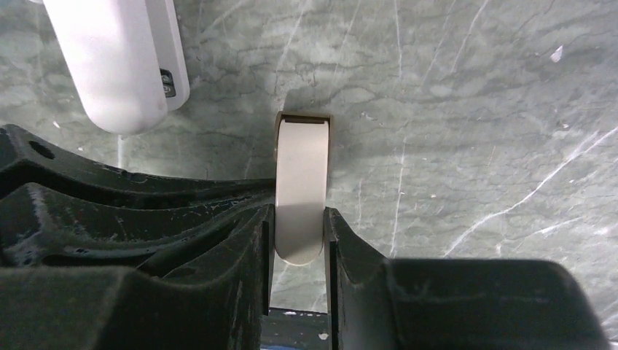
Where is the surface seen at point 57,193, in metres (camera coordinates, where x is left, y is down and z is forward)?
(0.071, 0.006, 0.087)

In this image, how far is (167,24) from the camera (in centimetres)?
13.4

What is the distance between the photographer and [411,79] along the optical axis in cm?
14.8

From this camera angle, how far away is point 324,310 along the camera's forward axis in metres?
0.261

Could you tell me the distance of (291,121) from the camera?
0.451 feet

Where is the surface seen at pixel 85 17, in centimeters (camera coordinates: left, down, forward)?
(7.8, -5.3, 10.7)

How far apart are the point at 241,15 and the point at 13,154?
0.322ft

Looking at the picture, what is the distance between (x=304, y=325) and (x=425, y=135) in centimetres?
20.1

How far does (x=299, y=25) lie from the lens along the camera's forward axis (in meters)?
0.140

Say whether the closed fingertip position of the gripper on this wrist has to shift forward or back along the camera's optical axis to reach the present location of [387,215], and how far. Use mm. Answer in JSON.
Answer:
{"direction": "forward", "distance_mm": 48}

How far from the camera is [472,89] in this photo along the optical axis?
14.8 cm

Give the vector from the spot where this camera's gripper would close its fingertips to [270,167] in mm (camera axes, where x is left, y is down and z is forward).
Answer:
(20, -22, 35)

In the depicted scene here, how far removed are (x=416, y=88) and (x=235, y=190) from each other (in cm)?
10.0

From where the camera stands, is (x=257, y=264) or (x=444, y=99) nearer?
(x=257, y=264)

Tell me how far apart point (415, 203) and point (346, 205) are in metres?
0.041

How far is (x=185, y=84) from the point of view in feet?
0.507

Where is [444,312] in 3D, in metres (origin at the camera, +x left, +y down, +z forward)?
(-0.013, 0.014, 0.031)

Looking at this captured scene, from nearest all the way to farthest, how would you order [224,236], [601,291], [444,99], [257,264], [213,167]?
[257,264] < [224,236] < [444,99] < [213,167] < [601,291]

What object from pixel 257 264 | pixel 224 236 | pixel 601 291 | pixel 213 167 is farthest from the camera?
pixel 601 291

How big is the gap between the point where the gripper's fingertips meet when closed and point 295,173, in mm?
24

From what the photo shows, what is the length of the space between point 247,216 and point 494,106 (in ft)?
0.422

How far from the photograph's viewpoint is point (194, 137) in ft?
0.585

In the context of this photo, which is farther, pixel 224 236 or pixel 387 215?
pixel 387 215

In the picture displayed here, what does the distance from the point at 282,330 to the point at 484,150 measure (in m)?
0.228

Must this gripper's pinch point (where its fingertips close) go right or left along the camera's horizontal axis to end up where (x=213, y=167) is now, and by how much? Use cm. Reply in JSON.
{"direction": "left", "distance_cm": 5.5}

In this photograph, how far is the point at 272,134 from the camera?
17.2 cm

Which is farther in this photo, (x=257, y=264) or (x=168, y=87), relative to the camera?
(x=168, y=87)
